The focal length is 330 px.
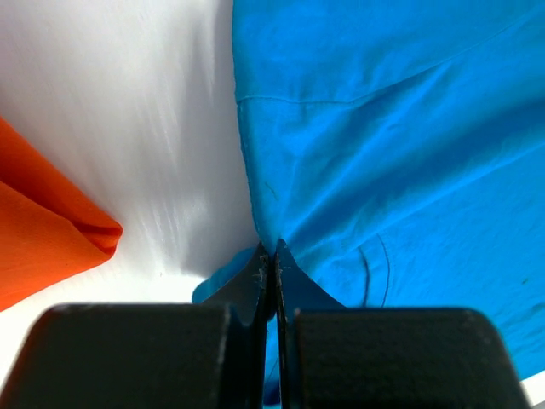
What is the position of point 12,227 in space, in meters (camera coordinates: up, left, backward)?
(-0.007, 0.085, -0.106)

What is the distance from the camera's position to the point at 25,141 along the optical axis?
118mm

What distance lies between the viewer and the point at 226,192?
0.164 meters

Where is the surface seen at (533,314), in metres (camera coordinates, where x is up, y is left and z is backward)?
(-0.103, -0.247, -0.315)

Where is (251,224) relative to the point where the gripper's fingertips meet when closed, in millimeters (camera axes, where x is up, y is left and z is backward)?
(8, 11, -29)

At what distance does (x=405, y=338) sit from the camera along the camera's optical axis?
3.2cm

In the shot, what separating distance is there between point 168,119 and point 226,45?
1.51 inches

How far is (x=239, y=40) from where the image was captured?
5.19 inches

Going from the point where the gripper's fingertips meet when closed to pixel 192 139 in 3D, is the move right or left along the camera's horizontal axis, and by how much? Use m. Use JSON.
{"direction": "left", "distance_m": 0.035}

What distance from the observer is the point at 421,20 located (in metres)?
0.152

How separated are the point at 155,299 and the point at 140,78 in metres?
0.114

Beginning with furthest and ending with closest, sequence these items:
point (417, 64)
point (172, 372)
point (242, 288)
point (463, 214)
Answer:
point (463, 214) > point (417, 64) > point (242, 288) > point (172, 372)

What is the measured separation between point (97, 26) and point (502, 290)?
337 mm

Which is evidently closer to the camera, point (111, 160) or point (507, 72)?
point (111, 160)

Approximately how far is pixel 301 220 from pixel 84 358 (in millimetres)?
151

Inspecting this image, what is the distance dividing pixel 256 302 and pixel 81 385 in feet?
0.175

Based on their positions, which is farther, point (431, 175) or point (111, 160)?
point (431, 175)

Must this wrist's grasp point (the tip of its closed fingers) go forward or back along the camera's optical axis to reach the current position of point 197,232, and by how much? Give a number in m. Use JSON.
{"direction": "forward", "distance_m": 0.020}

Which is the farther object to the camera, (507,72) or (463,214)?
(463,214)

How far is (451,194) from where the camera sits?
0.210 m

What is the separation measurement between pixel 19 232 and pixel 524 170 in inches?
10.82

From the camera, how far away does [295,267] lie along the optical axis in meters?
0.109

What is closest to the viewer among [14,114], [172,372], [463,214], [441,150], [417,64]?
[172,372]

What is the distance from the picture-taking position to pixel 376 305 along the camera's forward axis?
23.9 cm

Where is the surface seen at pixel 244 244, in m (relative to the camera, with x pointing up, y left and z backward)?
(-0.020, 0.017, -0.182)

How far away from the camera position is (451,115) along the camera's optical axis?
0.184 m

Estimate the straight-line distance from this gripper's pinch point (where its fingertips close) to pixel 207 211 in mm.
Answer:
39
